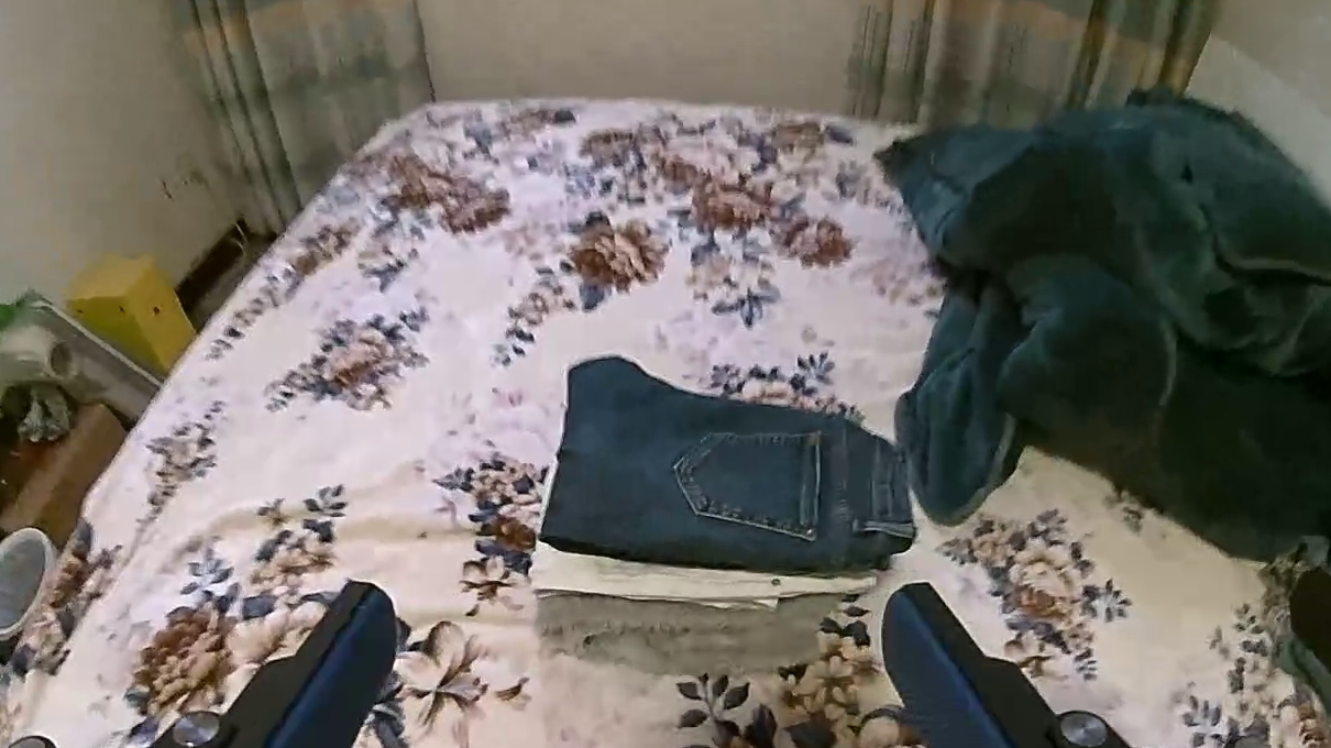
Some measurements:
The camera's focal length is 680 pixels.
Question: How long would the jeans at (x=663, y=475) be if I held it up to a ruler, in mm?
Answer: Approximately 317 mm.

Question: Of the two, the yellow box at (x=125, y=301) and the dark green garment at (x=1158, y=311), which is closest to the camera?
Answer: The dark green garment.

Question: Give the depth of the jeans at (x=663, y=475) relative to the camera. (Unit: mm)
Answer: Approximately 587 mm.

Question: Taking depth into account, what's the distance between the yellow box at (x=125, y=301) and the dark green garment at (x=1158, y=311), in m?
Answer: Approximately 2.023 m.

